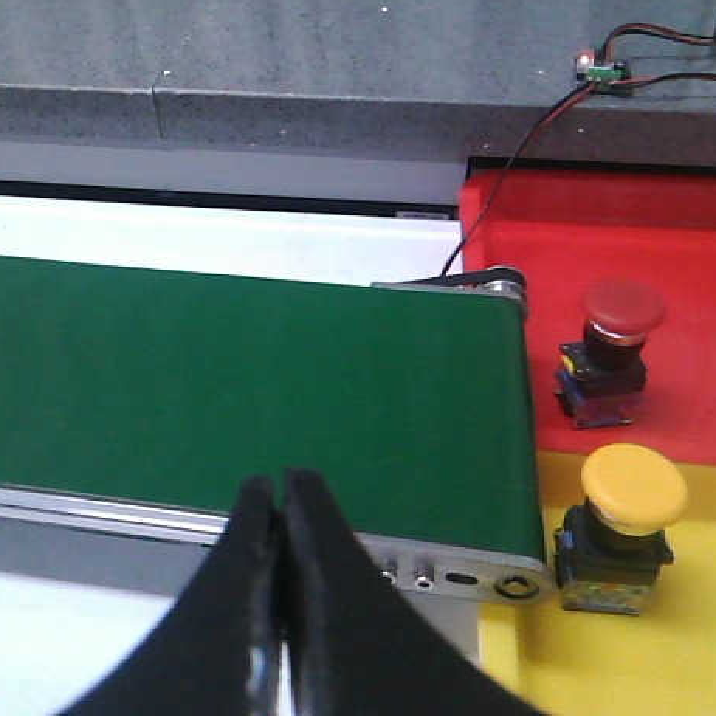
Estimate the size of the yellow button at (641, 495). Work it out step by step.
Real size ≈ 3.7 cm
Edges: (607, 445), (662, 527)
Size in pixels = √((662 − 607)² + (527 − 445)²) = 99 px
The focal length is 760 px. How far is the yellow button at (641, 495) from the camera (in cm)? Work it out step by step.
Distance = focal length × real size / size in pixels = 760 × 3.7 / 99 = 28.4 cm
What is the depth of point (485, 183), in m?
0.53
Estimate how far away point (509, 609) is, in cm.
30.3
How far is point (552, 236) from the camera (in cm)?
53.8
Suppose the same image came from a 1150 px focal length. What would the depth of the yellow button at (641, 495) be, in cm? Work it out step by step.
Distance = focal length × real size / size in pixels = 1150 × 3.7 / 99 = 43.0 cm
